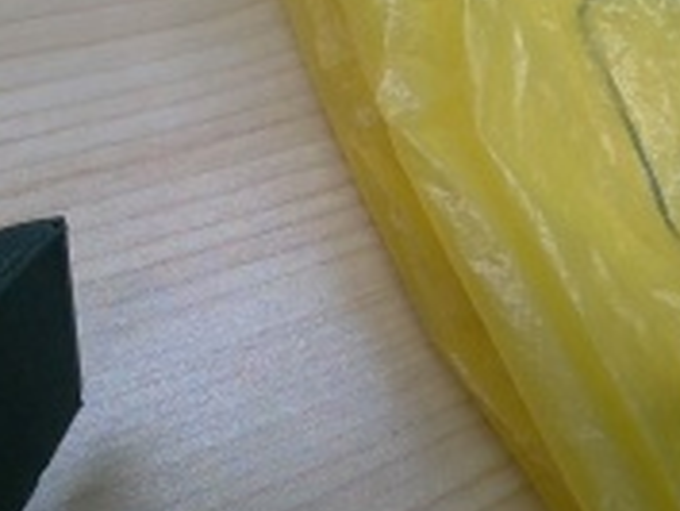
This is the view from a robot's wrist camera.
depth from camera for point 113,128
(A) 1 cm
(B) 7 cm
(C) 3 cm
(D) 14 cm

(D) 14 cm

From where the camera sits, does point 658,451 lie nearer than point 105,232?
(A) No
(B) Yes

(B) Yes

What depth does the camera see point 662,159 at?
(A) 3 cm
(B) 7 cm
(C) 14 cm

(C) 14 cm

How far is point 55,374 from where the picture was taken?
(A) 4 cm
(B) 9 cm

(B) 9 cm

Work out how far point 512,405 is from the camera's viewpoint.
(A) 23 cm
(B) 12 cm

(B) 12 cm

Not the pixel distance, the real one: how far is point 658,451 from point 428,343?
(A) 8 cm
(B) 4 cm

(B) 4 cm

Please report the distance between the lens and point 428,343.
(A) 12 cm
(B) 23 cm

(A) 12 cm

